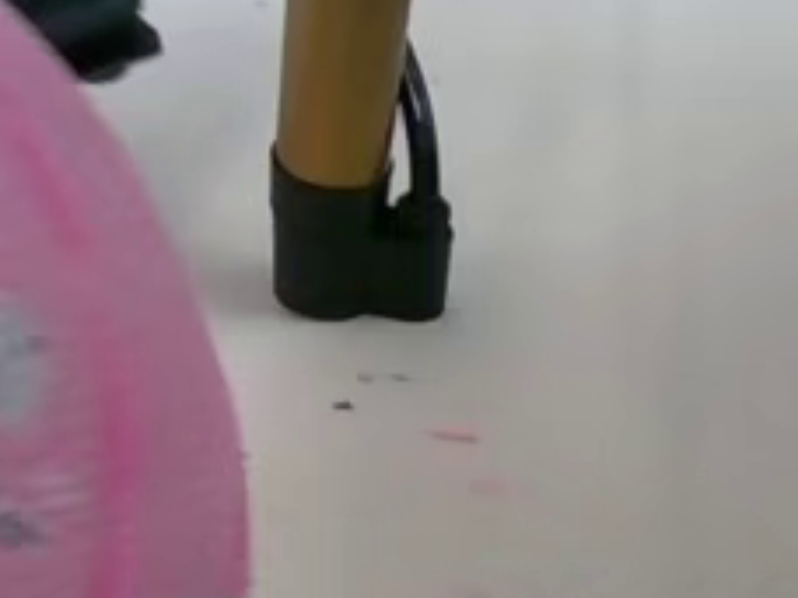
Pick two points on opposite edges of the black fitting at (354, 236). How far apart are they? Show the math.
Real size ≈ 4.3 cm
Edges: (274, 236), (449, 236)
Apparent size = 449 - 274 = 175 px
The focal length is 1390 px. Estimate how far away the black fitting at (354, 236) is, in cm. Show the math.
Distance = focal length * real size / apparent size = 1390 * 4.3 / 175 = 34.2 cm
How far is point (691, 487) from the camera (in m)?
0.324
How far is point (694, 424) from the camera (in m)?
0.344
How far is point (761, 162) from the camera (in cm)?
45.7
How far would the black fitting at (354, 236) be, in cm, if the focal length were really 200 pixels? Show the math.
Distance = focal length * real size / apparent size = 200 * 4.3 / 175 = 4.9 cm
